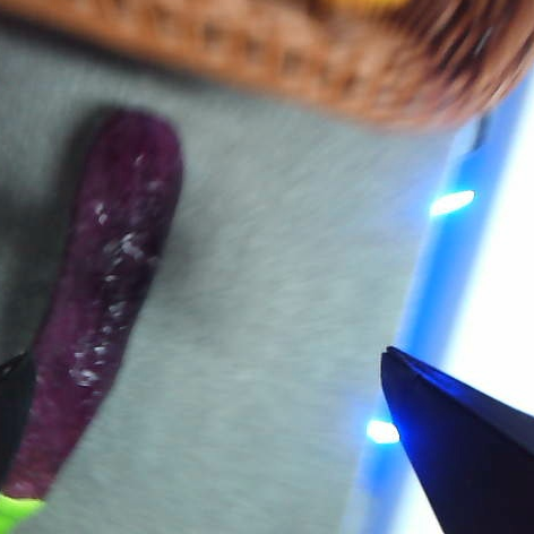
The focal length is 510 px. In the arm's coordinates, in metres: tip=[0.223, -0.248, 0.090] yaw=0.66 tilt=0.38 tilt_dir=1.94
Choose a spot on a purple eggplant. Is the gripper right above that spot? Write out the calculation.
Purple eggplant: pixel (105, 320)
Where the gripper would land: (187, 329)
Gap right in the image ≈ -0.030 m
Gap up in the image ≈ 0.008 m
Image right, in the arm's axes = (cos(yaw), sin(yaw)) = (cos(0.66), sin(0.66)) = (0.790, 0.613)
Image up, in the arm's axes = (-sin(yaw), cos(yaw)) = (-0.613, 0.790)
Move = gap right * image right + gap up * image up = -0.030 * (0.790, 0.613) + 0.008 * (-0.613, 0.790) = (-0.029, -0.012) m
Goal = tip + move = (0.223, -0.248) + (-0.029, -0.012) = (0.194, -0.260) m
Distance to move = sqrt((-0.029)^2 + (-0.012)^2) = 0.031 m
Lined up (within 0.02 m)? 0.031 >= 0.02, so no
